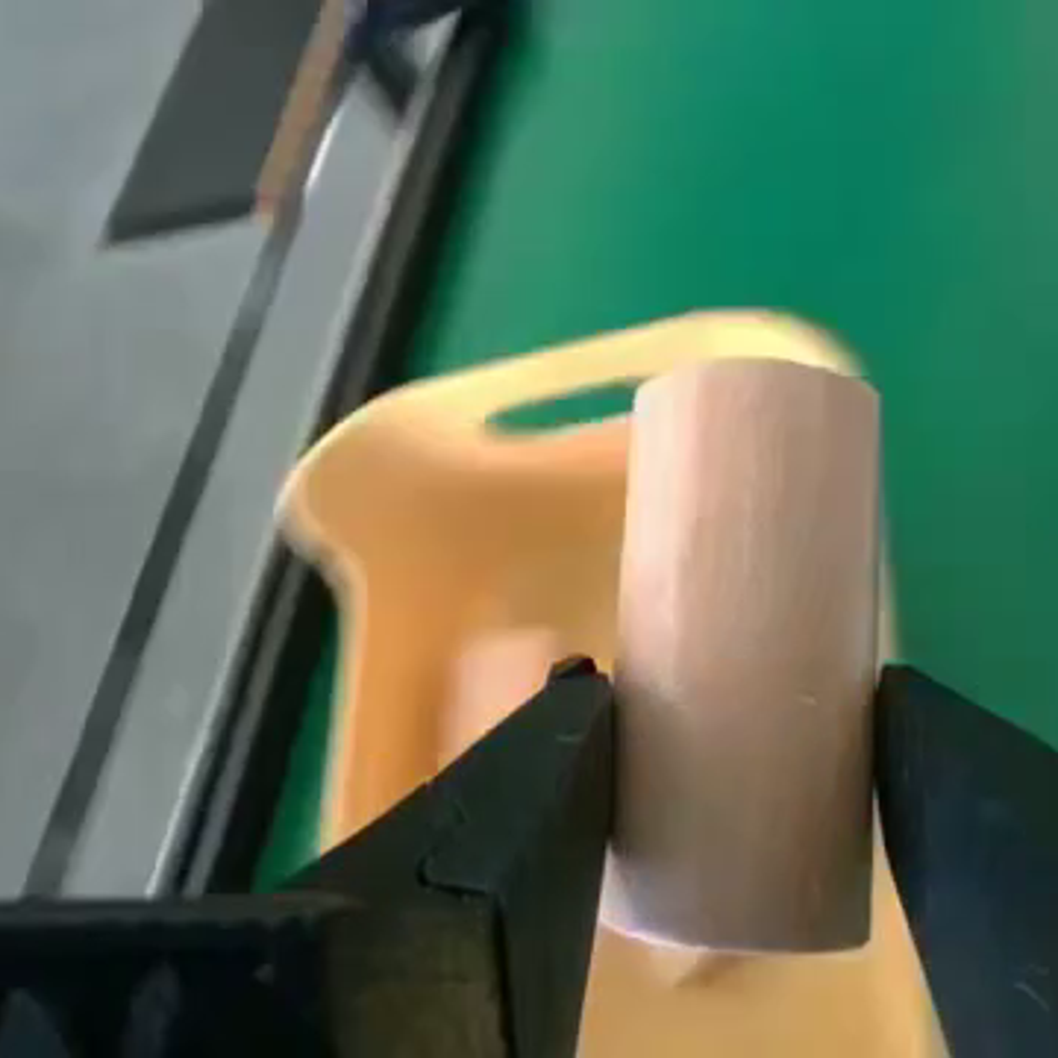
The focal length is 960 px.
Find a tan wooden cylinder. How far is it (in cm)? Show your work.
Position in the image: (739, 877)
Edge pixels: (734, 947), (764, 363)
Size in pixels = √((764 - 734)² + (947 - 363)²) = 585 px
Actual size ≈ 6.0 cm
Distance from the camera = focal length · actual size / size in pixels = 960 · 6.0 / 585 = 9.8 cm
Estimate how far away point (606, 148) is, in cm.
41.4
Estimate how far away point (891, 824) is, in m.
0.097
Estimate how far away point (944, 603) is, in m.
0.283
